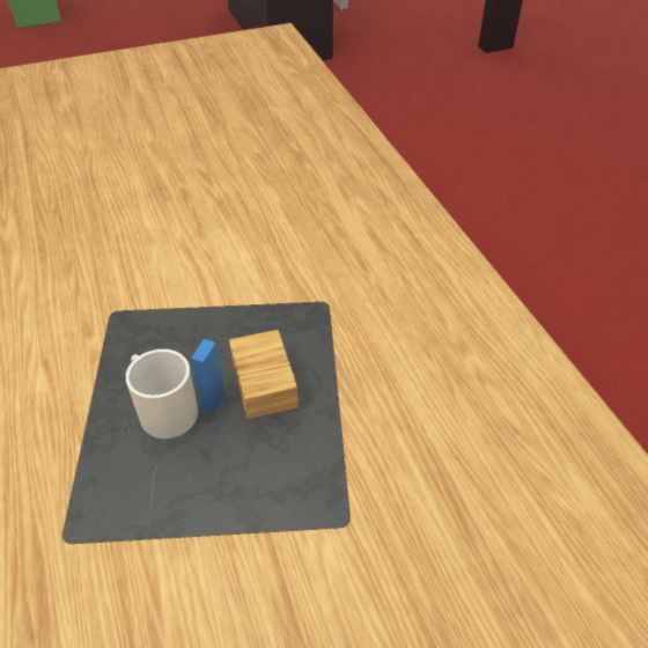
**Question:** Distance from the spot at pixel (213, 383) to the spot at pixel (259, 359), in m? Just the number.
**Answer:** 0.082

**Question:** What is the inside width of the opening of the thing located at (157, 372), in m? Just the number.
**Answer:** 0.080

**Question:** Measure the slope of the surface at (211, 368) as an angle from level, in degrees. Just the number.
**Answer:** 90

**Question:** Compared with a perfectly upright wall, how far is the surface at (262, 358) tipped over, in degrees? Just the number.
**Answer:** 90

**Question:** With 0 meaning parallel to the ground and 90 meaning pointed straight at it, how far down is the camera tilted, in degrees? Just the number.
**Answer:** 46

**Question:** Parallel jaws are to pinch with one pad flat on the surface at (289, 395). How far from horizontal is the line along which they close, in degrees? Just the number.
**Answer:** 1

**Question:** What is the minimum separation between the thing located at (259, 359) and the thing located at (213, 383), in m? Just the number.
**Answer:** 0.024

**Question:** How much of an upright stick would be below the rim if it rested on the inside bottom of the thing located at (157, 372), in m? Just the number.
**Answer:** 0.095

